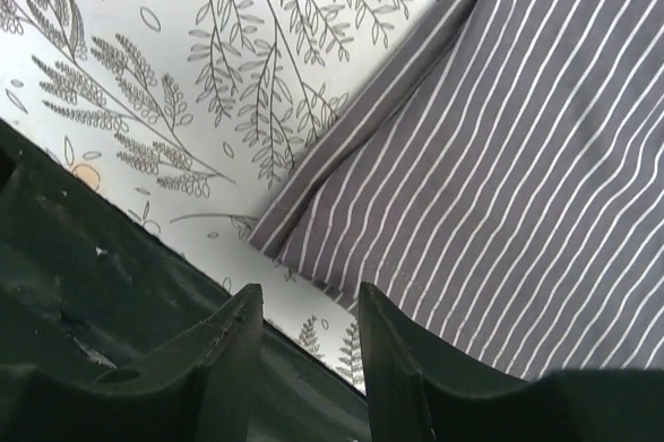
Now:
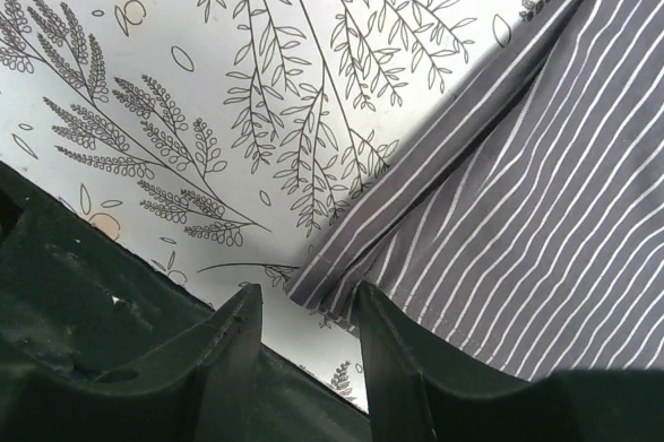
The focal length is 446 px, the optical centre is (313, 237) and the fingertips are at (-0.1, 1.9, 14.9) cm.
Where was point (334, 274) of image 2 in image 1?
[292, 224]
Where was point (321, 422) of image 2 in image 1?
[294, 382]
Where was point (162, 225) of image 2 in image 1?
[136, 176]
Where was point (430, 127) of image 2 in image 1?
[374, 77]
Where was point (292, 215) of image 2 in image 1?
[253, 167]
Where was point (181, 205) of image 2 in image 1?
[153, 156]
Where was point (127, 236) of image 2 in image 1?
[106, 187]
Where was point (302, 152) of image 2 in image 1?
[260, 105]
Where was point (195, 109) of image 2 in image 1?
[162, 65]
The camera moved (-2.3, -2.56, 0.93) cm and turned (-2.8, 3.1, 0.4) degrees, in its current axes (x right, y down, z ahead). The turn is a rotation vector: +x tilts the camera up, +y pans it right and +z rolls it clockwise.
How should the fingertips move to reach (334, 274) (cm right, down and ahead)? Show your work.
Same point in image 1: (292, 224)
Lens distortion: small
Without the rotation = (292, 224) rotated by (2.8, -3.1, -0.4) degrees = (267, 202)
Shift in y = 202 − 274 = -72 px
Pixels from centre = 202 − 237 = -35 px
Depth = (focal length × move down − pixels from centre × move ahead) ÷ shift = (446 × (-2.56) − (-35) × 0.93) ÷ (-72) = (-1141.76 − (-32.55)) ÷ (-72) = -1109.21 ÷ (-72) = 15.4 cm
Right of the camera = (x − centre x) × depth ÷ focal length = (334 − 313) × 15.4 ÷ 446 = 0.7 cm
Down from the camera = (y − centre y) × depth ÷ focal length = (274 − 237) × 15.4 ÷ 446 = 1.3 cm
Offset = (right, down, depth) − fingertips = (0.7, 1.3, 15.4) − (-0.1, 1.9, 14.9) = (0.8, -0.6, 0.5) cm
If I closed now, would that point be between the fingertips? maybe
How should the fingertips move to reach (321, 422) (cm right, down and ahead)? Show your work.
Same point in image 1: (294, 382)
Lens distortion: small
Without the rotation = (294, 382) rotated by (2.8, -3.1, -0.4) degrees = (271, 359)
Shift in y = 359 − 422 = -63 px
Pixels from centre = 359 − 237 = 122 px
Depth = (focal length × move down − pixels from centre × move ahead) ÷ shift = (446 × (-2.56) − 122 × 0.93) ÷ (-63) = (-1141.76 − 113.46) ÷ (-63) = -1255.22 ÷ (-63) = 19.9 cm
Right of the camera = (x − centre x) × depth ÷ focal length = (321 − 313) × 19.9 ÷ 446 = 0.4 cm
Down from the camera = (y − centre y) × depth ÷ focal length = (422 − 237) × 19.9 ÷ 446 = 8.3 cm
Offset = (right, down, depth) − fingertips = (0.4, 8.3, 19.9) − (-0.1, 1.9, 14.9) = (0.5, 6.4, 5.0) cm
If I closed now, would that point be between the fingertips? no
